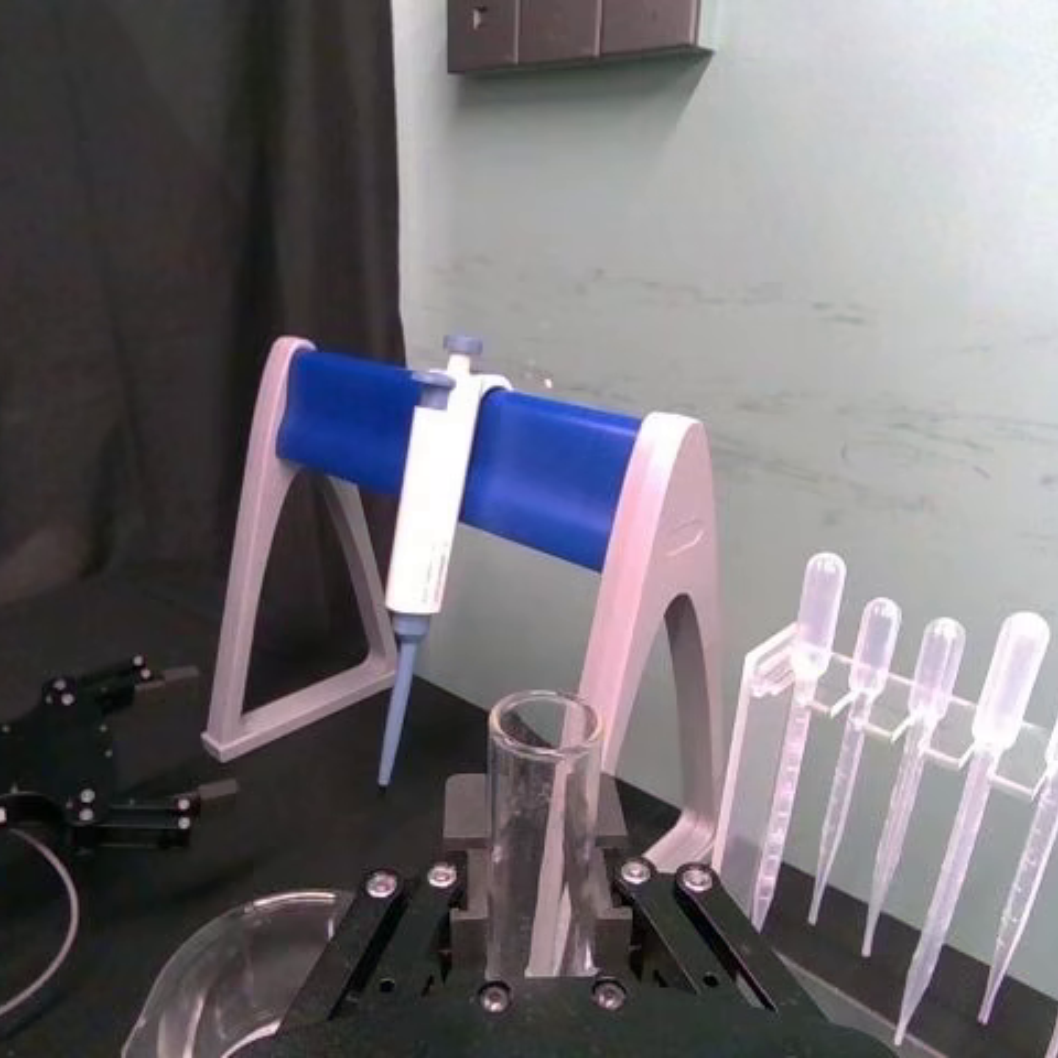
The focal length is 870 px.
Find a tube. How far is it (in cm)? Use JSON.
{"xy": [545, 732], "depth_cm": 14.7}
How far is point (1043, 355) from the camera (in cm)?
59.4
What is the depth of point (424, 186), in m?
0.912
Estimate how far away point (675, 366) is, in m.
0.782
